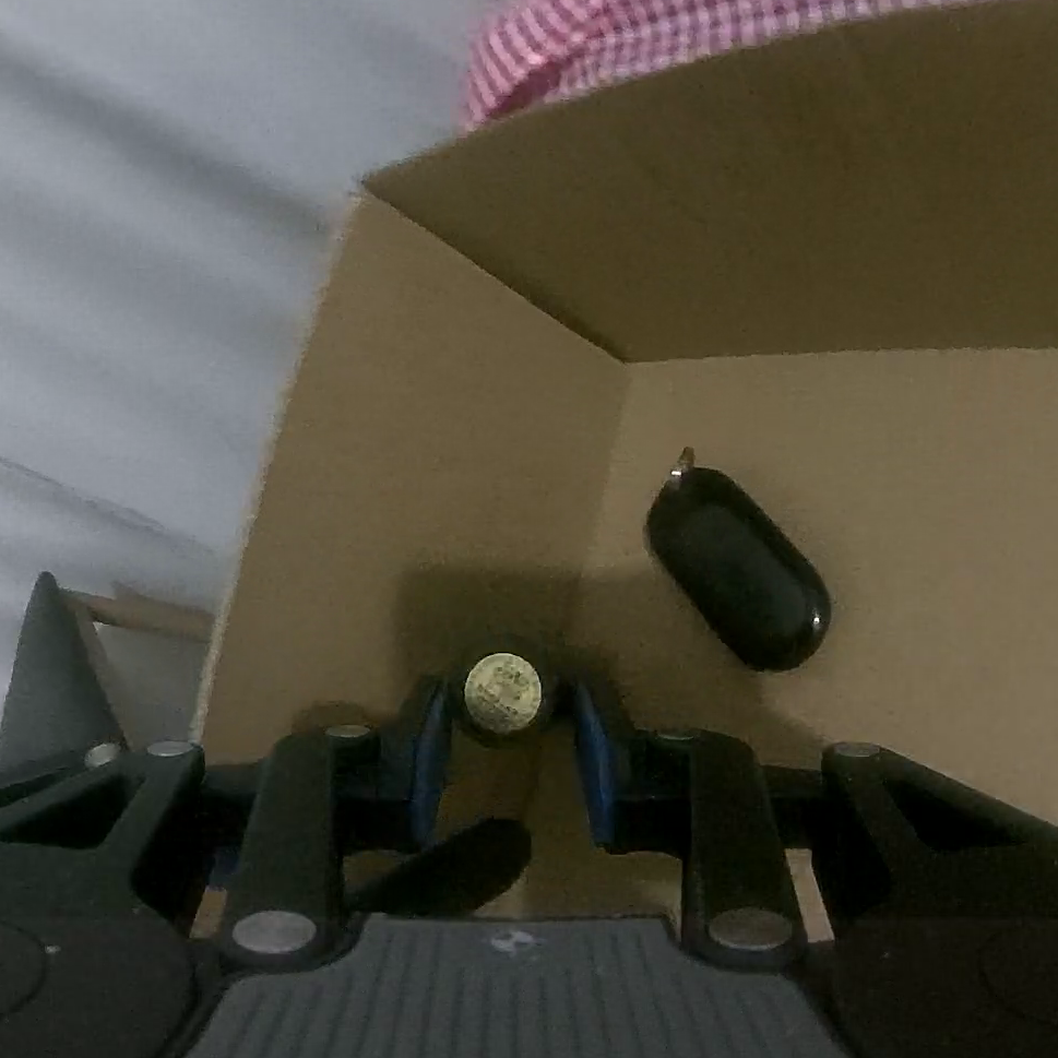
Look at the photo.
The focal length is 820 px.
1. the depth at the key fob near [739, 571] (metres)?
0.188 metres
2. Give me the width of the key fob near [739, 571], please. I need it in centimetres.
2.9 centimetres
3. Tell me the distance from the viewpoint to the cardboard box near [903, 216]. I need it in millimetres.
138 millimetres
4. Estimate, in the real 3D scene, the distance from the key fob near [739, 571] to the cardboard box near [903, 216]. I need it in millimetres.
90 millimetres
